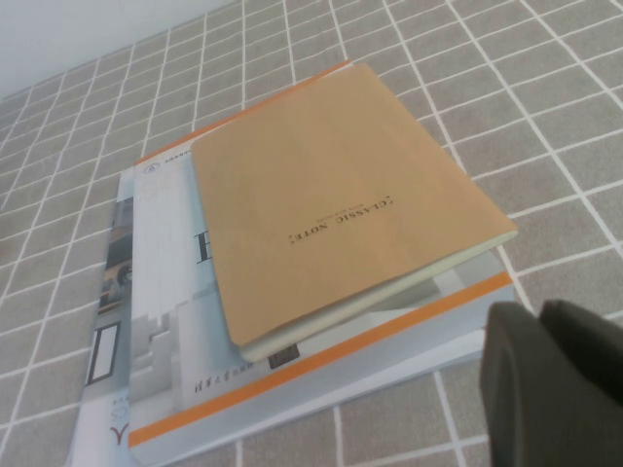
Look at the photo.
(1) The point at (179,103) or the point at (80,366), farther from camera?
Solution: Of the point at (179,103) and the point at (80,366), the one with the larger depth is the point at (179,103).
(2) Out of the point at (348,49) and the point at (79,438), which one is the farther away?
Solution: In terms of distance to the camera, between the point at (348,49) and the point at (79,438) the larger belongs to the point at (348,49).
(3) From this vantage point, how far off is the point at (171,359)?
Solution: The camera is separated from the point at (171,359) by 30 centimetres.
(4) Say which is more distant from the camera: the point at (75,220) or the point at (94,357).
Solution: Of the point at (75,220) and the point at (94,357), the one with the larger depth is the point at (75,220).
